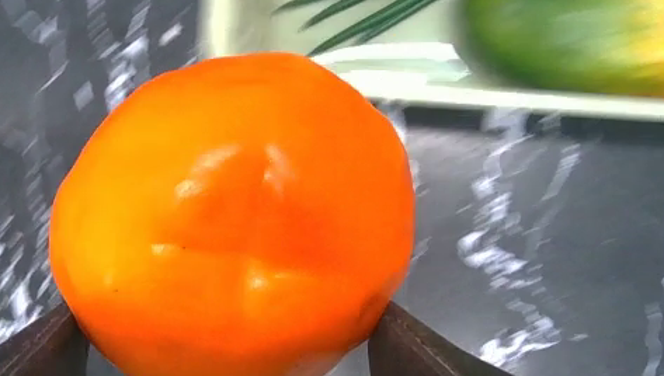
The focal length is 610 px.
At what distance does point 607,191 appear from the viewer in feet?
1.060

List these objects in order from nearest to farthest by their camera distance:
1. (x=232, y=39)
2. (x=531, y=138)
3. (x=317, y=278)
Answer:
(x=317, y=278)
(x=232, y=39)
(x=531, y=138)

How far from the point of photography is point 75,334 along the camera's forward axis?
0.120 meters

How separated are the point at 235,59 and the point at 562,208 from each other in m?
0.242

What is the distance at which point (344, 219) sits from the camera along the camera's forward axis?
4.56 inches

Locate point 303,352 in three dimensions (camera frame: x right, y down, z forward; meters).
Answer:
(-0.006, 0.032, 0.118)

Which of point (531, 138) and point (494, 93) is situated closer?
point (494, 93)

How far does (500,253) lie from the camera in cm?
32.5

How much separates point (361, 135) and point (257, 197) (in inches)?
1.01

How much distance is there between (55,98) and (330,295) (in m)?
0.271

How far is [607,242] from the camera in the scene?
324 mm

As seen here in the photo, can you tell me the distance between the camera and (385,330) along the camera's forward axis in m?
0.131

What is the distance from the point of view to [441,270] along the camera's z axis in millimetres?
326

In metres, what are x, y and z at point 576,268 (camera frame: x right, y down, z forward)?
(0.121, 0.041, 0.324)

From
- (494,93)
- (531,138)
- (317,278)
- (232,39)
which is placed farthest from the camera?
(531,138)

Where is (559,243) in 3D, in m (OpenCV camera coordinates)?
(0.112, 0.029, 0.324)

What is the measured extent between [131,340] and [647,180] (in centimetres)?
28.5

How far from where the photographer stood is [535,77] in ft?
0.922

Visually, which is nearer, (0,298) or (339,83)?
(339,83)

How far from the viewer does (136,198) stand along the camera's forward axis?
10.8cm

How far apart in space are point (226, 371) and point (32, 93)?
0.274 meters

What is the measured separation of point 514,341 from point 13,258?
0.923ft

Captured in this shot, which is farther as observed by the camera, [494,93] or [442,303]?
[442,303]
